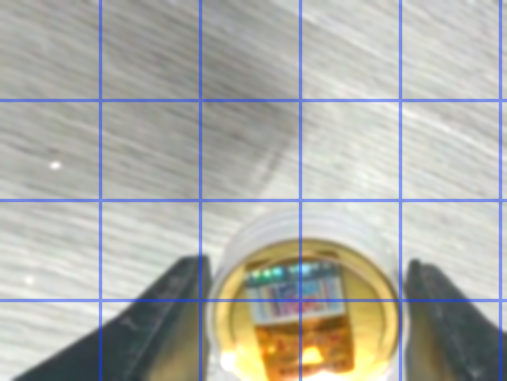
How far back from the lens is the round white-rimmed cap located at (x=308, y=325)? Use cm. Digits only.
13.6
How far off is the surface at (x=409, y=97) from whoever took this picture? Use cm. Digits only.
17.8
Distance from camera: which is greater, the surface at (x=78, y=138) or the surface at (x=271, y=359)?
surface at (x=78, y=138)
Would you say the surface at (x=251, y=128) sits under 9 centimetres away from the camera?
no
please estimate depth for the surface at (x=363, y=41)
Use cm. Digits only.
16.9
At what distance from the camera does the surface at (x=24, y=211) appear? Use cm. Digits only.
16.6
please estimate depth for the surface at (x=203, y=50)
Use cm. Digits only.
16.1
